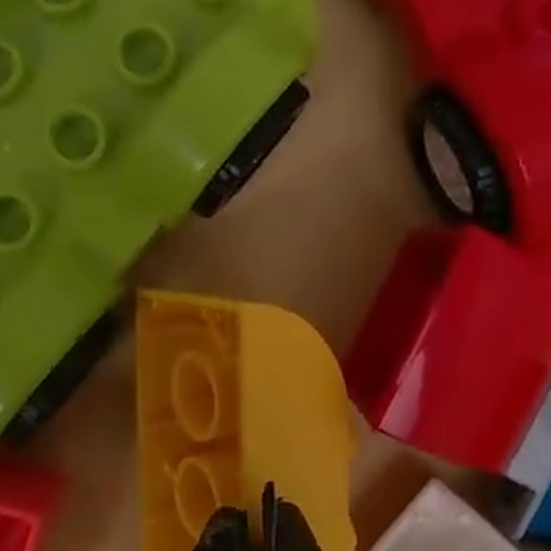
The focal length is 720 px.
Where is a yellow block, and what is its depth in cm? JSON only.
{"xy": [288, 401], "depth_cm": 9.7}
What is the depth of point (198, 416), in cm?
10.2
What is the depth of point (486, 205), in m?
0.108
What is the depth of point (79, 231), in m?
0.113
